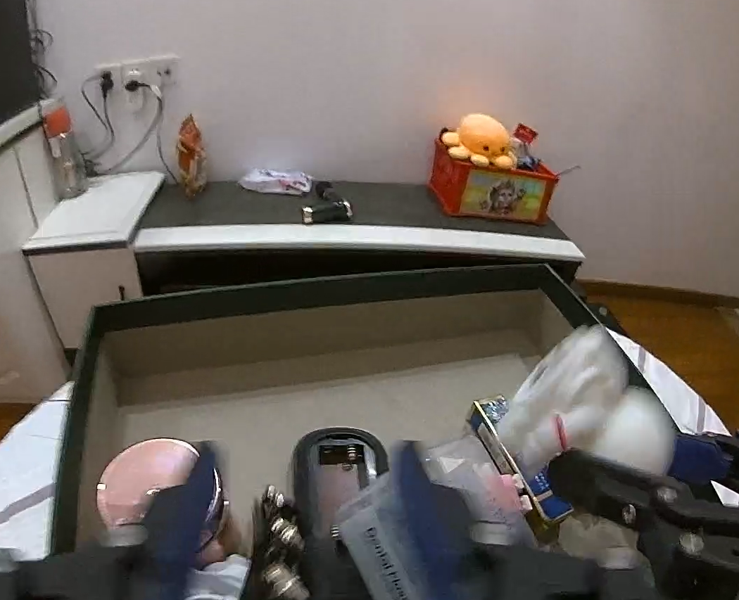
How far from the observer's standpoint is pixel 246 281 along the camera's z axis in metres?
1.002

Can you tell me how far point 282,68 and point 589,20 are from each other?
0.990m

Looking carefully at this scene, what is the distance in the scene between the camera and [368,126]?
1.199 metres

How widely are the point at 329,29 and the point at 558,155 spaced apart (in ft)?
2.781

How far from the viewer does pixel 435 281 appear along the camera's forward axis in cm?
25.0

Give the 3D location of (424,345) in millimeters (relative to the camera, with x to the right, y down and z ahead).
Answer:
(35, 28, 269)

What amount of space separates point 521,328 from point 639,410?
162mm

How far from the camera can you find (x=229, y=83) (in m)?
1.043

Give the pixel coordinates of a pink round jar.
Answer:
(152,482)

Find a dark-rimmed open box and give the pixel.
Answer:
(314, 292)

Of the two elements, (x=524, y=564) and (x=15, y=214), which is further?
(x=15, y=214)

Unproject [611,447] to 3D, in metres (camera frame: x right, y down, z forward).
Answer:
(0.083, 0.046, 0.123)

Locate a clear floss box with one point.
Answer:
[398,588]

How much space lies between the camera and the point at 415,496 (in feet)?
0.309

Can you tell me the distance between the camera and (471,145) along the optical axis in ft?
3.557

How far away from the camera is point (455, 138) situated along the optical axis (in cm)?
111.2

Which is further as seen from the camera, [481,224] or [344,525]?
[481,224]

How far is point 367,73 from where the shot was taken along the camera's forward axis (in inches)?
43.35

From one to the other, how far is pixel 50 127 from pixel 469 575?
1.273 meters

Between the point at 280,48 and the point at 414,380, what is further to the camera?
the point at 280,48

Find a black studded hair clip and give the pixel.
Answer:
[275, 553]
